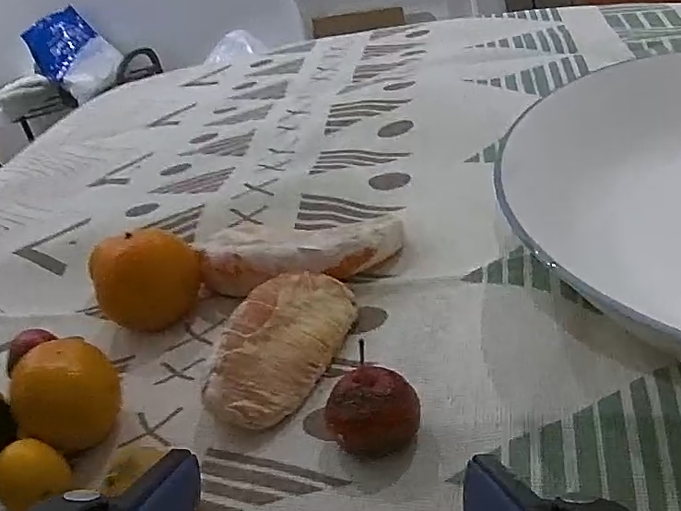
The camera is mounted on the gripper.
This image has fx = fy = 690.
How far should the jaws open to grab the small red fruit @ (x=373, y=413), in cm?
2.5
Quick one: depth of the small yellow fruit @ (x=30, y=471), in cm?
18.9
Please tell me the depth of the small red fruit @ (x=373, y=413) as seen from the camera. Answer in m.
0.179
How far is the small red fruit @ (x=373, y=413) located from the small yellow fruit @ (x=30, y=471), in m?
0.104
